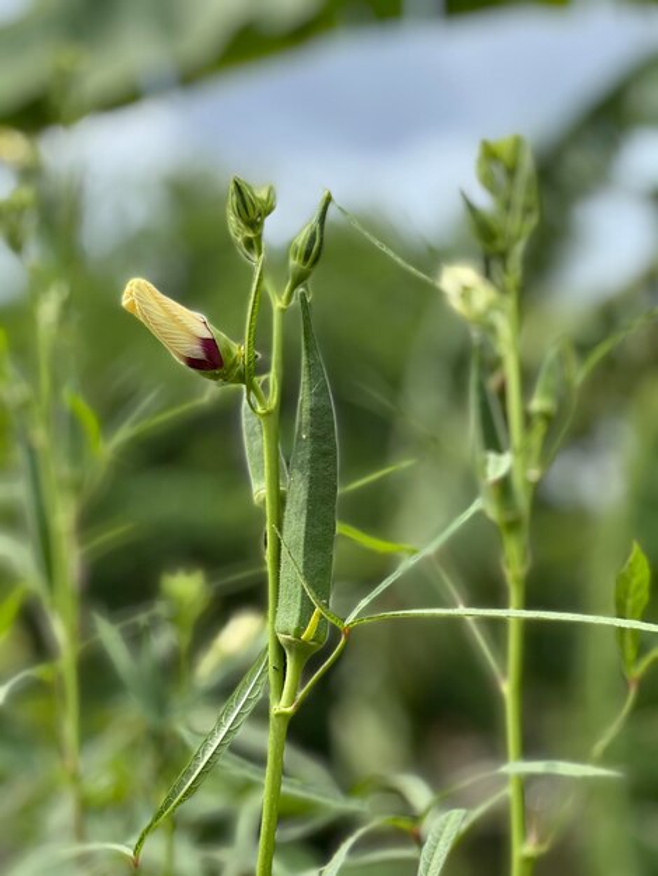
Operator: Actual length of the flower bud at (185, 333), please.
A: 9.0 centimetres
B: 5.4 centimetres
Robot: B: 5.4 centimetres
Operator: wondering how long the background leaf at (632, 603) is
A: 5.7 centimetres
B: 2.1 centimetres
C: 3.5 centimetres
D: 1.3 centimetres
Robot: A: 5.7 centimetres
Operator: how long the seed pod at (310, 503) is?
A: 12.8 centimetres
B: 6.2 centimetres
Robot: A: 12.8 centimetres
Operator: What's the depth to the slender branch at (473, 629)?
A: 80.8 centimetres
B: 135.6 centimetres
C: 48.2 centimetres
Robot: A: 80.8 centimetres
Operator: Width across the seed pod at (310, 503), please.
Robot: 1.8 centimetres
